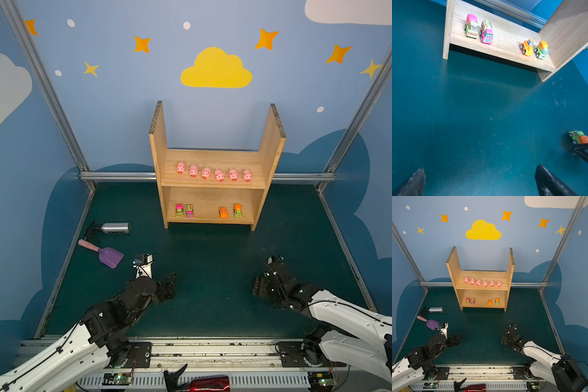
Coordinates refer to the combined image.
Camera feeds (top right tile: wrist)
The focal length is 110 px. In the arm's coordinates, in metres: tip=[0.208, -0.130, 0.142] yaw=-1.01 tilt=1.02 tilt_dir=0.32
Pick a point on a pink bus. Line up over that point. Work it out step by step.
Pink bus: pixel (486, 32)
Spot straight below the gripper: (452, 173)
Offset right in the picture ≈ 0.039 m
Offset up in the picture ≈ 0.290 m
Picture right, in the arm's axes = (cos(yaw), sin(yaw)) = (cos(-1.01), sin(-1.01)) = (0.532, -0.847)
Picture up, in the arm's axes = (-sin(yaw), cos(yaw)) = (0.847, 0.532)
Move = offset right × picture right + offset up × picture up = 0.039 × (0.532, -0.847) + 0.290 × (0.847, 0.532) = (0.266, 0.121) m
Goal = tip + move = (0.208, -0.130) + (0.266, 0.121) = (0.474, -0.009) m
Length of the move = √(0.266² + 0.121²) = 0.292 m
Lined up before moving (within 0.02 m)? 0.292 ≥ 0.02, so no
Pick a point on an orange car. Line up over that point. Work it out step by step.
Orange car: pixel (526, 47)
Spot straight below the gripper: (452, 173)
Offset right in the picture ≈ 0.178 m
Offset up in the picture ≈ 0.312 m
Picture right, in the arm's axes = (cos(yaw), sin(yaw)) = (cos(-1.01), sin(-1.01)) = (0.532, -0.847)
Picture up, in the arm's axes = (-sin(yaw), cos(yaw)) = (0.847, 0.532)
Move = offset right × picture right + offset up × picture up = 0.178 × (0.532, -0.847) + 0.312 × (0.847, 0.532) = (0.359, 0.015) m
Goal = tip + move = (0.208, -0.130) + (0.359, 0.015) = (0.567, -0.115) m
Length of the move = √(0.359² + 0.015²) = 0.359 m
Lined up before moving (within 0.02 m)? 0.359 ≥ 0.02, so no
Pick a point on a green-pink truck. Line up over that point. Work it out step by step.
Green-pink truck: pixel (472, 26)
Spot straight below the gripper: (452, 173)
Offset right in the picture ≈ 0.000 m
Offset up in the picture ≈ 0.292 m
Picture right, in the arm's axes = (cos(yaw), sin(yaw)) = (cos(-1.01), sin(-1.01)) = (0.532, -0.847)
Picture up, in the arm's axes = (-sin(yaw), cos(yaw)) = (0.847, 0.532)
Move = offset right × picture right + offset up × picture up = 0.000 × (0.532, -0.847) + 0.292 × (0.847, 0.532) = (0.247, 0.155) m
Goal = tip + move = (0.208, -0.130) + (0.247, 0.155) = (0.455, 0.025) m
Length of the move = √(0.247² + 0.155²) = 0.292 m
Lined up before moving (within 0.02 m)? 0.292 ≥ 0.02, so no
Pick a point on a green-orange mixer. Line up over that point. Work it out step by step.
Green-orange mixer: pixel (541, 50)
Spot straight below the gripper: (452, 173)
Offset right in the picture ≈ 0.237 m
Offset up in the picture ≈ 0.323 m
Picture right, in the arm's axes = (cos(yaw), sin(yaw)) = (cos(-1.01), sin(-1.01)) = (0.532, -0.847)
Picture up, in the arm's axes = (-sin(yaw), cos(yaw)) = (0.847, 0.532)
Move = offset right × picture right + offset up × picture up = 0.237 × (0.532, -0.847) + 0.323 × (0.847, 0.532) = (0.400, -0.029) m
Goal = tip + move = (0.208, -0.130) + (0.400, -0.029) = (0.608, -0.159) m
Length of the move = √(0.400² + (-0.029)²) = 0.401 m
Lined up before moving (within 0.02 m)? 0.401 ≥ 0.02, so no
